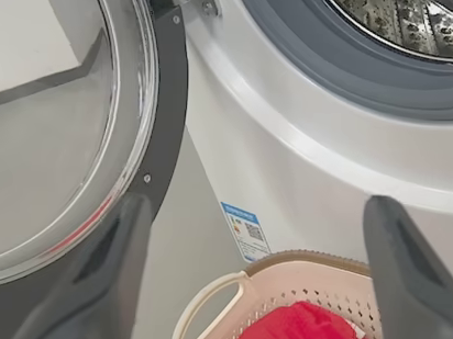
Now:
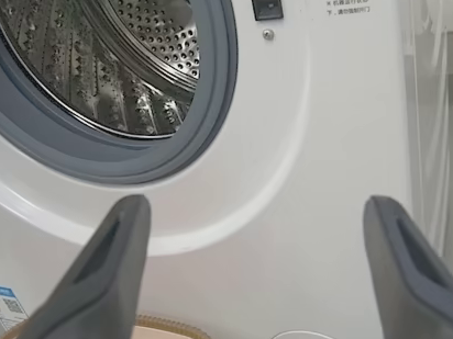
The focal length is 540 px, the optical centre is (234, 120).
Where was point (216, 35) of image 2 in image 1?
out of view
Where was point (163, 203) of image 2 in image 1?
out of view
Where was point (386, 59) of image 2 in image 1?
out of view
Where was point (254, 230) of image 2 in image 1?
out of view
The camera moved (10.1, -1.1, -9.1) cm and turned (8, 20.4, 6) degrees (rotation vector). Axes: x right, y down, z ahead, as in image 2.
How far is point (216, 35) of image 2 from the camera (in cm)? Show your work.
Same point in image 1: out of view, so can't triangulate
Estimated depth: about 40.1 cm
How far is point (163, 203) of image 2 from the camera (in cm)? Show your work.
Same point in image 1: out of view, so can't triangulate
Estimated depth: about 51.4 cm
